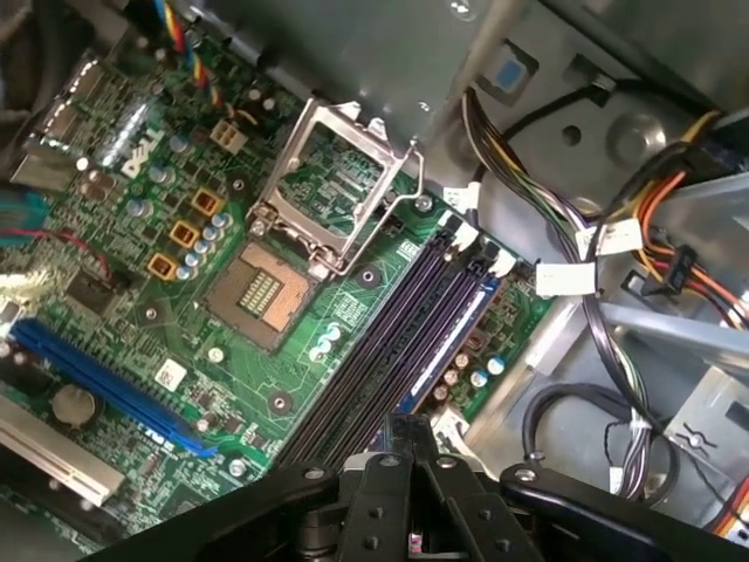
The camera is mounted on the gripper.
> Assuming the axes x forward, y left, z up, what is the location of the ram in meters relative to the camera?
0.210, -0.034, -0.022
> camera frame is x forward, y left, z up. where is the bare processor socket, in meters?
0.221, 0.054, -0.001
